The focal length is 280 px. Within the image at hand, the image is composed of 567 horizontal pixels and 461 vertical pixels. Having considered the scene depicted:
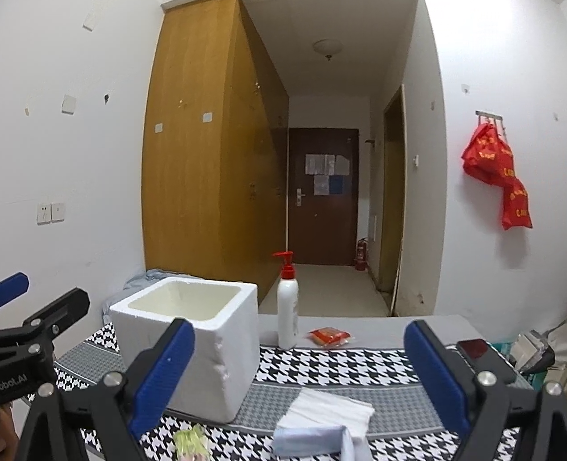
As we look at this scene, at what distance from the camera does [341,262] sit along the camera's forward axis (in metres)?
3.993

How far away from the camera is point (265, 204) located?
2.684 metres

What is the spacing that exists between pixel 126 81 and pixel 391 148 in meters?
2.475

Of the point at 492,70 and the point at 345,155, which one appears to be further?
the point at 345,155

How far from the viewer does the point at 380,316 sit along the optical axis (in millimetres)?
2249

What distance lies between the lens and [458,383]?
61 millimetres

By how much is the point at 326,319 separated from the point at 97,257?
1.282 meters

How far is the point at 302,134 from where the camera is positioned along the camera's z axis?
3.881 m

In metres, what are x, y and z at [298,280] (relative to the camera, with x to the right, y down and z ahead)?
(0.187, 0.608, 3.314)

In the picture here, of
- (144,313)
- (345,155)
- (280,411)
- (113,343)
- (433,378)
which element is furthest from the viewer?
(345,155)

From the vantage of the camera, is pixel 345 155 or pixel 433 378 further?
pixel 345 155

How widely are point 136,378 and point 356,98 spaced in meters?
4.291

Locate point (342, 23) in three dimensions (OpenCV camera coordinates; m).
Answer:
(0.469, -1.773, 1.807)

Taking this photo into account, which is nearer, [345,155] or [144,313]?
[144,313]

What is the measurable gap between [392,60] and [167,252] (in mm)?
2625

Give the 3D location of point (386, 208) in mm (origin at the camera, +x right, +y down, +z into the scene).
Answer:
(1078, -241, 2738)

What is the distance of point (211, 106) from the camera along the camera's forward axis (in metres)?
1.500

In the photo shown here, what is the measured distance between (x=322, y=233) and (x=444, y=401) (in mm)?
3962

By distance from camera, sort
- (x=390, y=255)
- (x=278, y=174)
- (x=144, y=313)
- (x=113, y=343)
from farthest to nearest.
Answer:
(x=278, y=174) > (x=390, y=255) > (x=113, y=343) > (x=144, y=313)

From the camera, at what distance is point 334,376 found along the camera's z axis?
0.422 m

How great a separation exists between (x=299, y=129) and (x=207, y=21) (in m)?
2.568

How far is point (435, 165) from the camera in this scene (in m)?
1.385

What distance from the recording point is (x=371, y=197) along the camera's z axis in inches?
143.97
